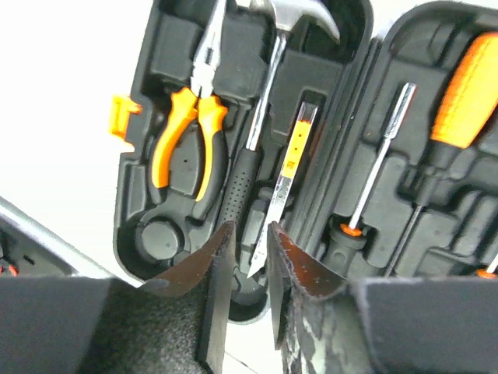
end effector to the thick orange handle @ x=184, y=113 axial (inches): 4.0
forward distance from the fingertips along the gripper's pointing direction to the fat orange handle @ x=469, y=103 (inches): 2.8
the fat orange handle @ x=469, y=103 left/right of gripper: right
the thick orange handle @ x=184, y=113 left/right from fingers (inches; positive means right): -1.9
